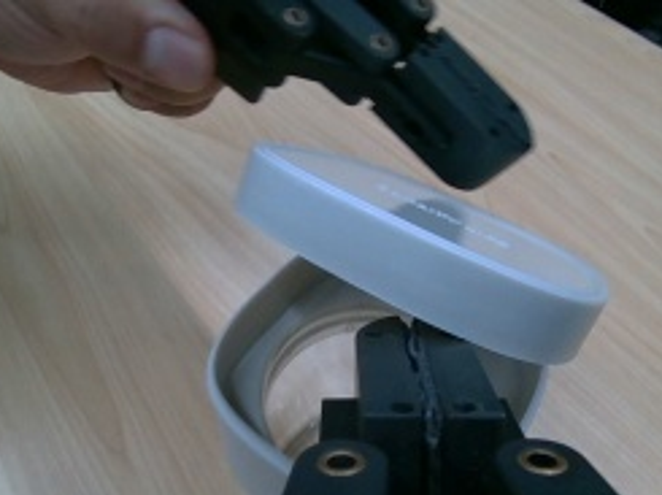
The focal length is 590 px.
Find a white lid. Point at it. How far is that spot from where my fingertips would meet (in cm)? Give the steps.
Where the fingertips would meet: at (404, 358), depth ≈ 11.2 cm
White lid: at (457, 266), depth ≈ 9.1 cm
Forward = object depth - fingertip depth = 9.1 - 11.2 = -2.1 cm
Right of the fingertips ≈ 0.7 cm
Down from the fingertips ≈ -1.5 cm
Total distance = sqrt(forward^2 + right^2 + down^2) = sqrt((-2.1)^2 + 0.7^2 + (-1.5)^2) = 2.7 cm
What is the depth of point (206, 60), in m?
0.152
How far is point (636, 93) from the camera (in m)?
0.419
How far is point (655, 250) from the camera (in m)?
0.326
